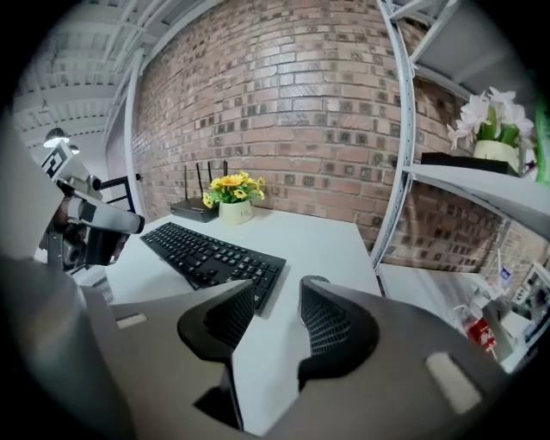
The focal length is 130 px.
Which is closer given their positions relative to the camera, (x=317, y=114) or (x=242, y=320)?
(x=242, y=320)

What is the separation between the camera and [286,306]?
19.5 cm

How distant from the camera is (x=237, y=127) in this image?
519 mm

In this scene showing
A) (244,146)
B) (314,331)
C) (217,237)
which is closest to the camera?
(314,331)

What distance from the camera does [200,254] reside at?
0.259 metres

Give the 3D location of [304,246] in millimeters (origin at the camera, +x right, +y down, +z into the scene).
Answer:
(81, 74, 351)

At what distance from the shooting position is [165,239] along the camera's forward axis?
30.1cm

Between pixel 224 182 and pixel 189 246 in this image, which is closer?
pixel 189 246

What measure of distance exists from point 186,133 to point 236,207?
0.700 metres

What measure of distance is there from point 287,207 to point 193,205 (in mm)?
418

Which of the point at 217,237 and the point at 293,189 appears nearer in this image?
the point at 217,237

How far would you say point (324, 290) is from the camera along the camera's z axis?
8.5cm

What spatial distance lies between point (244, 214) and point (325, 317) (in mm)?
427

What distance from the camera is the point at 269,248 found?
1.116 ft

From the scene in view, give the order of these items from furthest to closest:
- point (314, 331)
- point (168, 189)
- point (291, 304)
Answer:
point (168, 189) → point (291, 304) → point (314, 331)

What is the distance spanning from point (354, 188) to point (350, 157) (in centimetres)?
11.8

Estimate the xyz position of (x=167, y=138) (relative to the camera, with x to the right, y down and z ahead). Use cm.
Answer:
(-82.9, -62.5, 72.4)

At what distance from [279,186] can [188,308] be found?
0.543 m

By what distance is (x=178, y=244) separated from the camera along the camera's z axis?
286 millimetres

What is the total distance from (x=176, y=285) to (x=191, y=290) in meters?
0.042

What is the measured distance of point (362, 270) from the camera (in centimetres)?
25.8

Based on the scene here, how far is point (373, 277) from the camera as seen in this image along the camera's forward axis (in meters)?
0.236

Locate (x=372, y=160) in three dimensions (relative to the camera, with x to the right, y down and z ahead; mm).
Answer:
(356, -216, 383)
